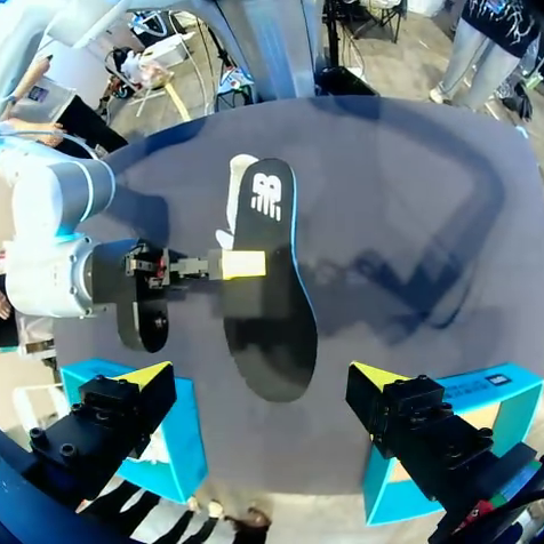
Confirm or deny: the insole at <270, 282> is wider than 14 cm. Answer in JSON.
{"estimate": false}
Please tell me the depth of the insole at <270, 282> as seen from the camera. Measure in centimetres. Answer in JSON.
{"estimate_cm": 22.0}
